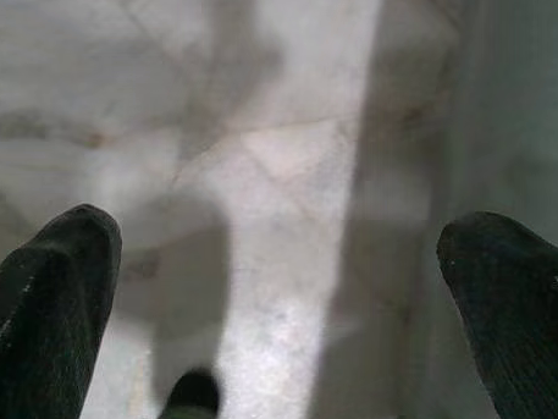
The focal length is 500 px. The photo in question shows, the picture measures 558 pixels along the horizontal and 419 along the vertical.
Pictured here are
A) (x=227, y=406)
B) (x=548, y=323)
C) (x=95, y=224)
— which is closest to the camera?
(x=548, y=323)

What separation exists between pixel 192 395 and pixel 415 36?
0.61m

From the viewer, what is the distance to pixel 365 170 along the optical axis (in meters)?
0.72

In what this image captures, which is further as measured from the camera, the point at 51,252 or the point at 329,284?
the point at 329,284

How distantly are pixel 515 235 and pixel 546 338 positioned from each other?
0.02m

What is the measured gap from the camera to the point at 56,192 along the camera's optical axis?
0.67 m

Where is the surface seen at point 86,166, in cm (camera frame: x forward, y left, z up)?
(67.8, 27.2, 6.0)

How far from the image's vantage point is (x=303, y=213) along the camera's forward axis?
2.294ft

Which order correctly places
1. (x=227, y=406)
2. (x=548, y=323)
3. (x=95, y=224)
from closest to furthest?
1. (x=548, y=323)
2. (x=95, y=224)
3. (x=227, y=406)

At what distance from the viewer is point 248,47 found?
0.72m

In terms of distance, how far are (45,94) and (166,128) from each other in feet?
0.60

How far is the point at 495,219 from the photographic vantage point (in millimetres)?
96

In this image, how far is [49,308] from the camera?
0.215ft

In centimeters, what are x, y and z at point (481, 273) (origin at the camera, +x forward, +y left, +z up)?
(9.1, -3.5, -1.1)

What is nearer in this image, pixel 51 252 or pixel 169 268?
pixel 51 252

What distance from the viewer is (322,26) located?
735mm

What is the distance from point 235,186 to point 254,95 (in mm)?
135

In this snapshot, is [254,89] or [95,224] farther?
[254,89]

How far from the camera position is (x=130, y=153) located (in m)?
0.69

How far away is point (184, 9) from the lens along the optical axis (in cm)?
71.5

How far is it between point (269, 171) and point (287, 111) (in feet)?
0.30

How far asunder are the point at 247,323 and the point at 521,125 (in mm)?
440

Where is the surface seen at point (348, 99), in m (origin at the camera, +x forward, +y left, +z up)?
(0.726, -0.100, 0.160)
